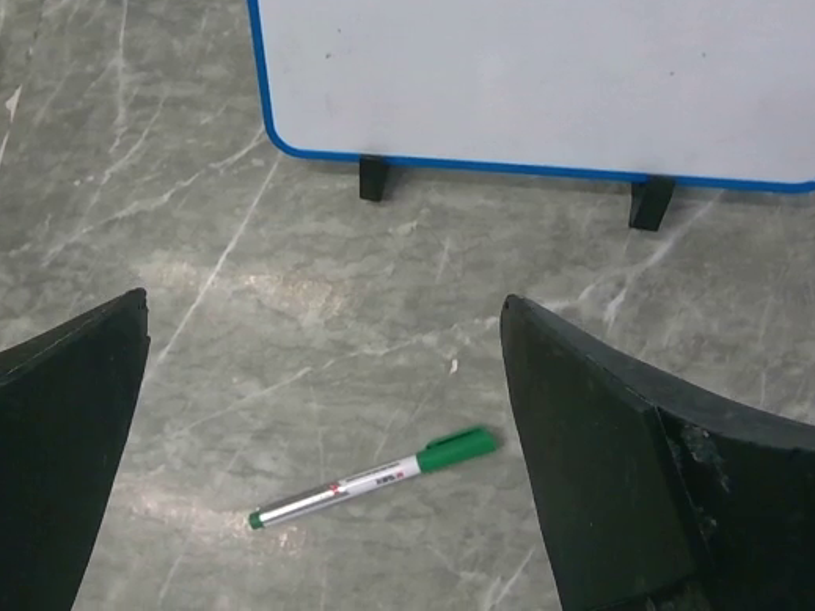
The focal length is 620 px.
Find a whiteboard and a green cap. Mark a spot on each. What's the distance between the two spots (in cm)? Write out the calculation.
Whiteboard: at (606, 18), depth ≈ 28.3 cm
Green cap: at (467, 445), depth ≈ 32.5 cm
Difference in the image plane ≈ 21.9 cm
Depth difference = 32.5 − 28.3 = 4.2 cm
Total distance = √(difference in the image plane² + depth difference²) = √(21.9² + 4.2²) = 22.3 cm
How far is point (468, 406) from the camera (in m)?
0.337
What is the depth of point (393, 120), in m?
0.338
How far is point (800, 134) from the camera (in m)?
0.289
